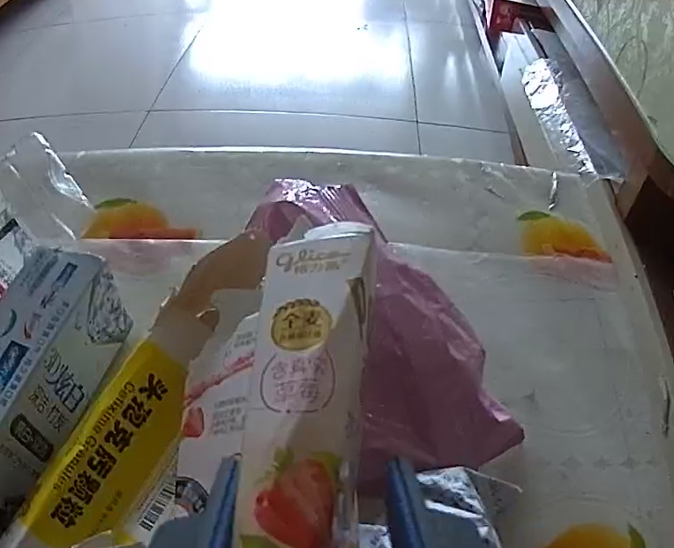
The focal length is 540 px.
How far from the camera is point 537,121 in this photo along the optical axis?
2.435 feet

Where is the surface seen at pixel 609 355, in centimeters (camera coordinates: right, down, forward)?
(13.2, 3.6, 23.7)

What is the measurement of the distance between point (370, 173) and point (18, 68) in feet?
4.903

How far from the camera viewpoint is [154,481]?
0.168 m

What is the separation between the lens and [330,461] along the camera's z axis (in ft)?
0.337

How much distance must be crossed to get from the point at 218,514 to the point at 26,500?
10.9 centimetres

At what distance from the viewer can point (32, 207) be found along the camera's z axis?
0.218m

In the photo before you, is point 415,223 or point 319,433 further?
point 415,223

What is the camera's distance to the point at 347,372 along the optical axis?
0.375 ft

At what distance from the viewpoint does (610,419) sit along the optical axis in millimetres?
215

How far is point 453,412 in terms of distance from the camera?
0.184 metres

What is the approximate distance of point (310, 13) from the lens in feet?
4.959

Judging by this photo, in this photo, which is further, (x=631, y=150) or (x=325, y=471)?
(x=631, y=150)

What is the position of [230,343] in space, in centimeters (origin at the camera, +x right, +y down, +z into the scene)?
(-3.2, 2.1, 16.2)

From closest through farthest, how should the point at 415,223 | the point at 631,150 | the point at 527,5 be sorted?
1. the point at 415,223
2. the point at 631,150
3. the point at 527,5

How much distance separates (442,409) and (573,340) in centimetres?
9.8

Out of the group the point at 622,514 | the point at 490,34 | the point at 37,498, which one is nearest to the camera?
the point at 37,498

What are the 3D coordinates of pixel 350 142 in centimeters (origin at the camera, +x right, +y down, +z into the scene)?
(2.8, -26.5, 107.2)

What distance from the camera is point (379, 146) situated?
106.5cm

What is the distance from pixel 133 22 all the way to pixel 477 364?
167.9 cm

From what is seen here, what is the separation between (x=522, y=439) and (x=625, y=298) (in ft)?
0.363

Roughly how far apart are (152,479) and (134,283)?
0.116 metres
